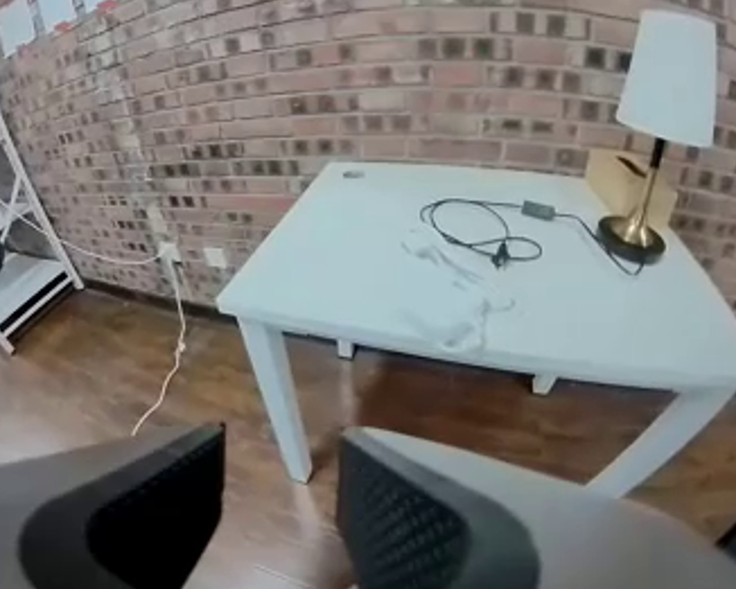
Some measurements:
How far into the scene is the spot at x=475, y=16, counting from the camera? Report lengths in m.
0.619 m.
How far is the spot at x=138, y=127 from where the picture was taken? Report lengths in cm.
90.9 cm.
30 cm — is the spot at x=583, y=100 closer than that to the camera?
No.
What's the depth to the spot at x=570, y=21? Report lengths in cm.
58.5 cm.
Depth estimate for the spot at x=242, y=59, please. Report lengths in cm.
74.1 cm.
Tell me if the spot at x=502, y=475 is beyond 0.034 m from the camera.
Yes.
